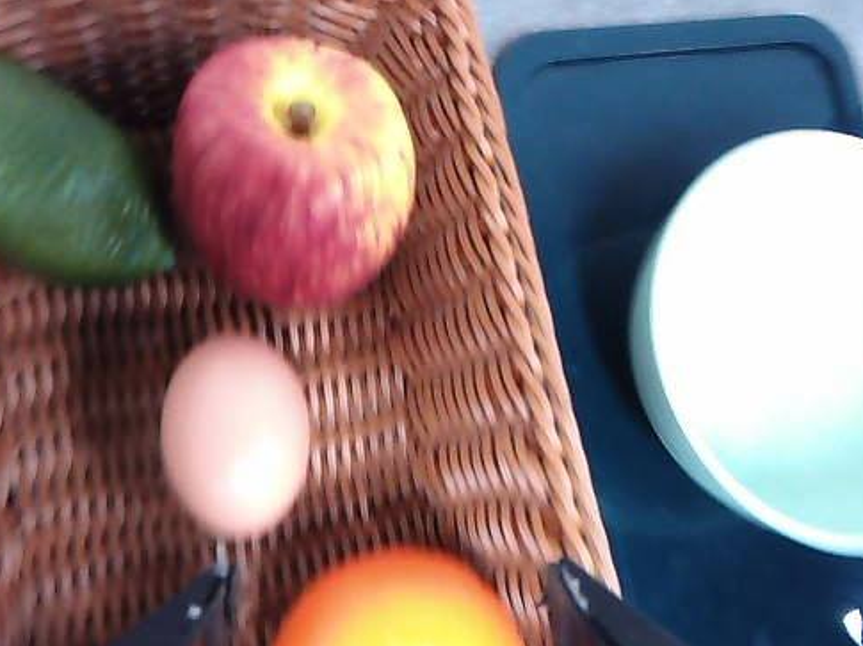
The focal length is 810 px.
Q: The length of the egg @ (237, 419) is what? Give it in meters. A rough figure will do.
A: roughly 0.06 m
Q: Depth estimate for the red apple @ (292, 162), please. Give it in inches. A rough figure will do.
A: roughly 8 in
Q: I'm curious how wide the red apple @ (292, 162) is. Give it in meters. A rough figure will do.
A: roughly 0.07 m
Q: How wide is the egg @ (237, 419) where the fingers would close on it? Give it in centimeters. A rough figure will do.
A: roughly 4 cm
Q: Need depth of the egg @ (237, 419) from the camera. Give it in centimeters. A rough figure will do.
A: roughly 23 cm
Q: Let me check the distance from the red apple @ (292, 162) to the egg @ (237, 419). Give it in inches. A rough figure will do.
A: roughly 3 in
